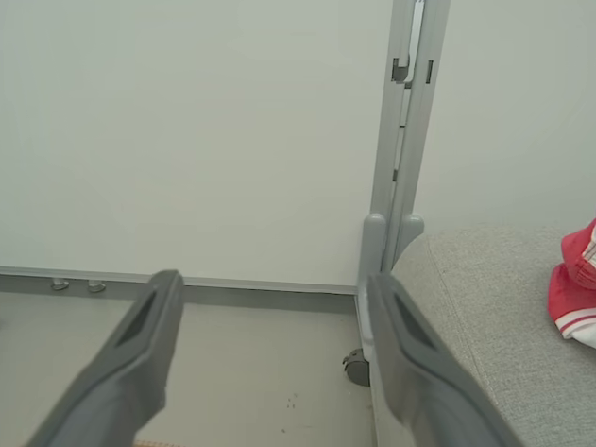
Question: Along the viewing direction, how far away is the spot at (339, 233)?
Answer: 88.1 centimetres

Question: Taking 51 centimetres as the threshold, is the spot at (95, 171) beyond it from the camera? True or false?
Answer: true

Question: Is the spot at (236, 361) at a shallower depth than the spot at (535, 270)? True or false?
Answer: false

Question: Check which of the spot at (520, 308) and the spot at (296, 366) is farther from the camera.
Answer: the spot at (296, 366)

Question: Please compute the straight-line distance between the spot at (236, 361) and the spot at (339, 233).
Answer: 30.2 centimetres

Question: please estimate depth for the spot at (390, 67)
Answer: 76.5 centimetres

